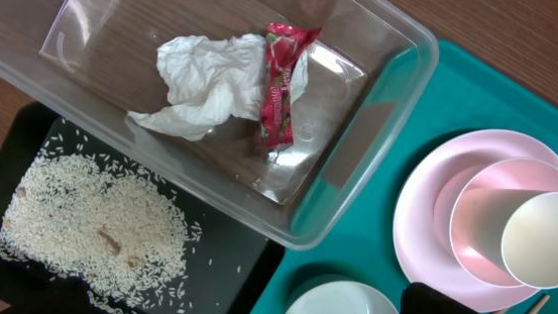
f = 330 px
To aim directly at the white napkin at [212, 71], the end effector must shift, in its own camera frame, up.
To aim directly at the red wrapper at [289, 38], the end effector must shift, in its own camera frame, up.
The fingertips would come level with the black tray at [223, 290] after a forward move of 7.5 in.
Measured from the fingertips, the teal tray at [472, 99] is 13.6 in away.
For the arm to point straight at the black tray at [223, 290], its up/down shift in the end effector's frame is 7.4 in down.
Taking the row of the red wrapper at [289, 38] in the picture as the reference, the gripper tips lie below it.
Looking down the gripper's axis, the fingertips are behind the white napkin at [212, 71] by 9.0 in.
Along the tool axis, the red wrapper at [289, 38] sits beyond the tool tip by 9.9 in.
